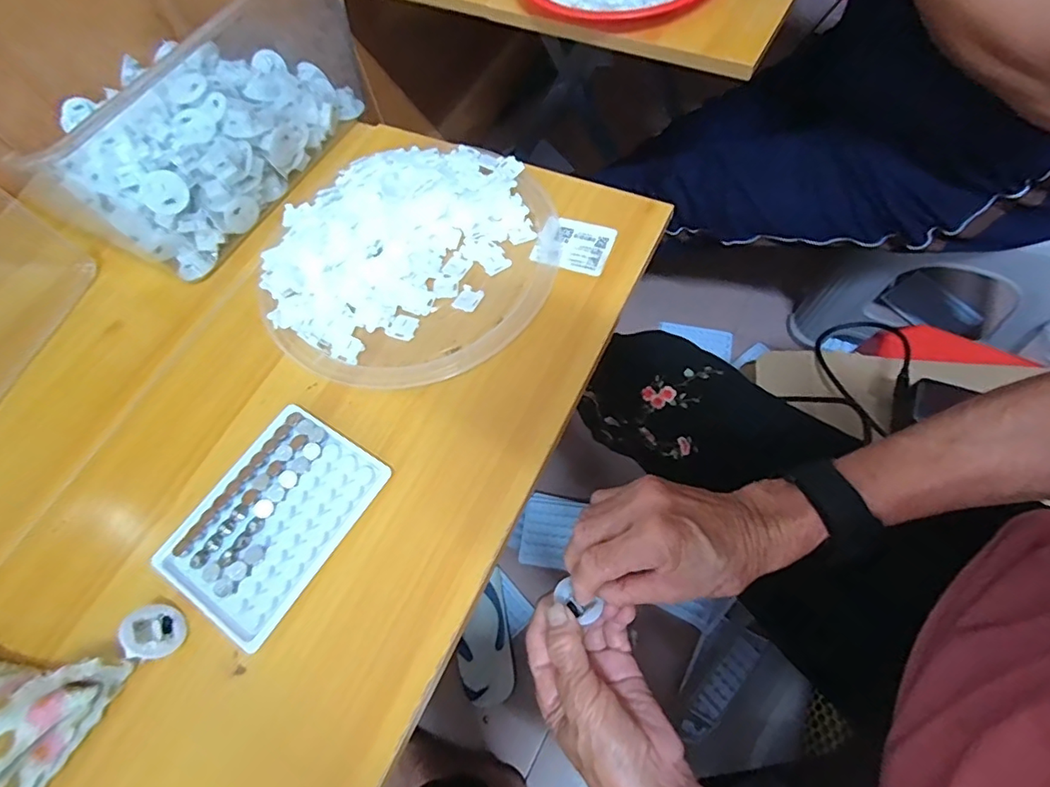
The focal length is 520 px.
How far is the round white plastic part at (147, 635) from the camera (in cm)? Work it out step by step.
Opposite edges: (116, 633), (187, 633)
Actual size ≈ 4.1 cm
Size in pixels = 187 − 116 = 71 px
Depth = focal length × actual size ÷ size in pixels = 520 × 4.1 ÷ 71 = 30.0 cm
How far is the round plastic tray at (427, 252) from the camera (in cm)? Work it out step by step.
Opposite edges: (259, 262), (559, 262)
Actual size ≈ 23.7 cm
Size in pixels = 559 − 259 = 300 px
Depth = focal length × actual size ÷ size in pixels = 520 × 23.7 ÷ 300 = 41.1 cm
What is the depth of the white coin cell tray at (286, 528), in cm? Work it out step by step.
Opposite edges: (349, 440), (199, 609)
Actual size ≈ 14.5 cm
Size in pixels = √((349 − 199)² + (609 − 440)²) = 226 px
Depth = focal length × actual size ÷ size in pixels = 520 × 14.5 ÷ 226 = 33.4 cm
